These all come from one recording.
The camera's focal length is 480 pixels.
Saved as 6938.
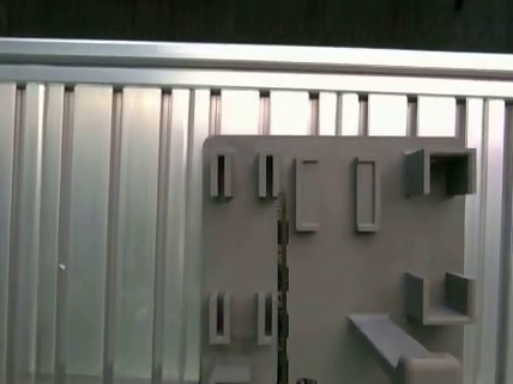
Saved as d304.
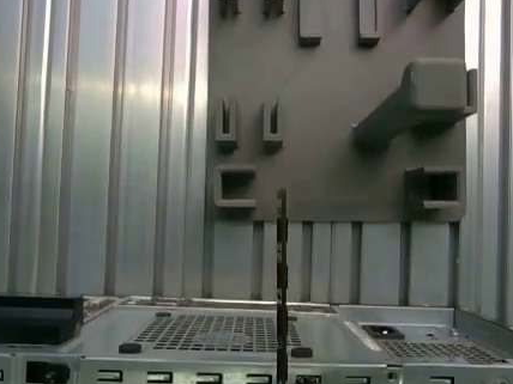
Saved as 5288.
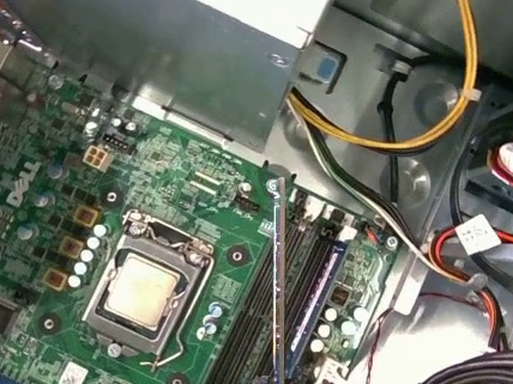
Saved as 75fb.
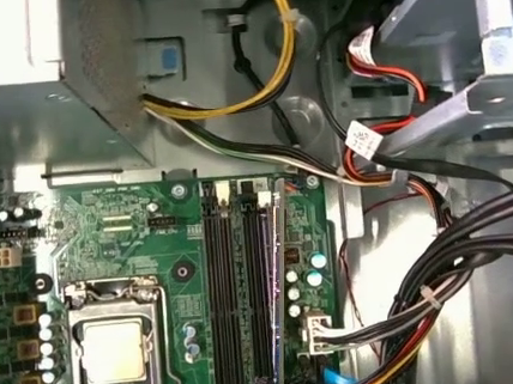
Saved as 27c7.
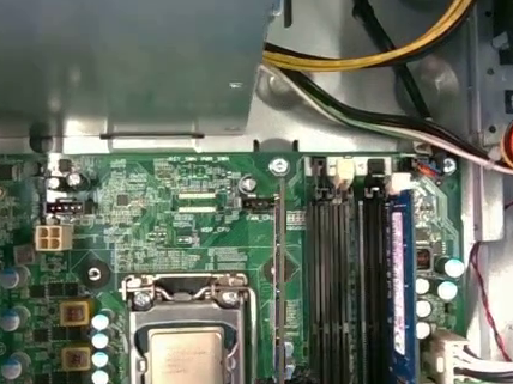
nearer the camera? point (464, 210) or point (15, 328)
Point (15, 328).

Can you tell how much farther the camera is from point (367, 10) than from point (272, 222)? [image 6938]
~83.5 centimetres.

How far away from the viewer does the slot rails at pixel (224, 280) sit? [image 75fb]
~24.8 centimetres.

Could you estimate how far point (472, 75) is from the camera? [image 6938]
~38.9 centimetres.

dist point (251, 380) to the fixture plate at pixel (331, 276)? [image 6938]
~10.0 centimetres.

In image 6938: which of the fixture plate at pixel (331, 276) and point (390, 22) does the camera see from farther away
Point (390, 22).

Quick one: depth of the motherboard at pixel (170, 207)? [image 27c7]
~19.6 centimetres.

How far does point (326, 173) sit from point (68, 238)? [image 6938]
~21.2 centimetres.

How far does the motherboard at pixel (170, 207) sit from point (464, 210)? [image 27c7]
~13.0 centimetres.

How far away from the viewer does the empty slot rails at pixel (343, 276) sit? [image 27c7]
~19.4 centimetres.

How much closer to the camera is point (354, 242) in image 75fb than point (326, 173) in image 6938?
10.1 centimetres.

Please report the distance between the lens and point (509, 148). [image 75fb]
~22.7 centimetres.

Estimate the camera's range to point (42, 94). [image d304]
~38.8 centimetres.

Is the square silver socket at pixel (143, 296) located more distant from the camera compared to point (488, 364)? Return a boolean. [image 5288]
True

